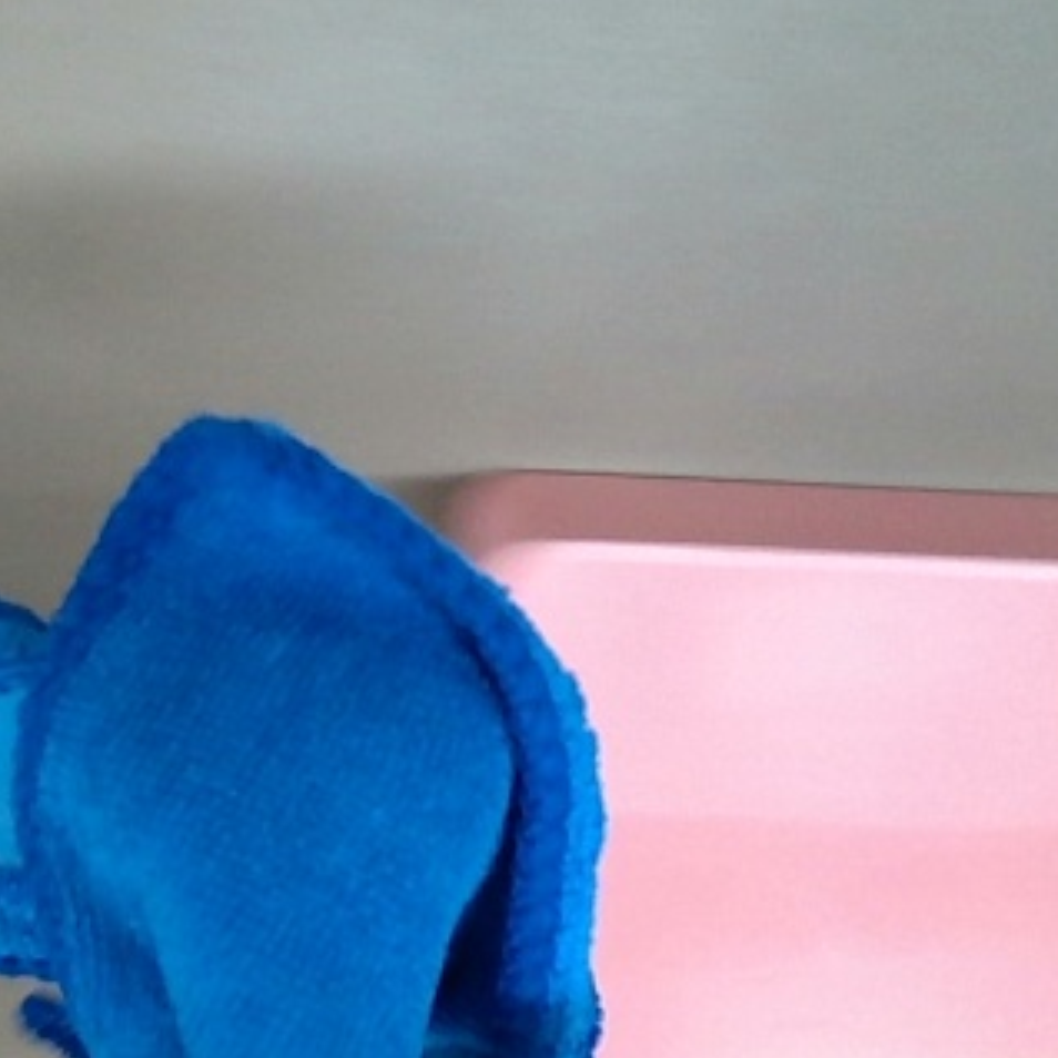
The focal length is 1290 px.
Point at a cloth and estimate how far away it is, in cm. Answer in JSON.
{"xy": [271, 800], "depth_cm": 15.3}
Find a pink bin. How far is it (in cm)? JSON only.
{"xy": [1016, 909], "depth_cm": 39.8}
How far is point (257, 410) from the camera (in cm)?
32.8
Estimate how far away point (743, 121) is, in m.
0.309
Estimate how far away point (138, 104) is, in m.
0.299
